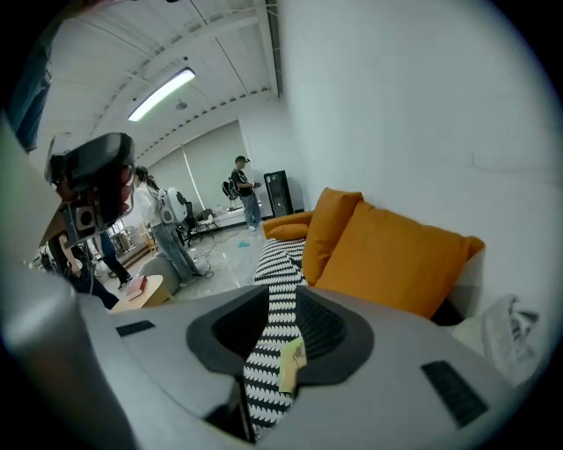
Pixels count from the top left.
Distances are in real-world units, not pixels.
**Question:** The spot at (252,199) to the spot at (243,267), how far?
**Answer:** about 1.50 m

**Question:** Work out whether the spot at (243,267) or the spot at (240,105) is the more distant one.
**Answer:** the spot at (240,105)

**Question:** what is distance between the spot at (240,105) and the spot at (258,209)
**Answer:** about 2.51 m

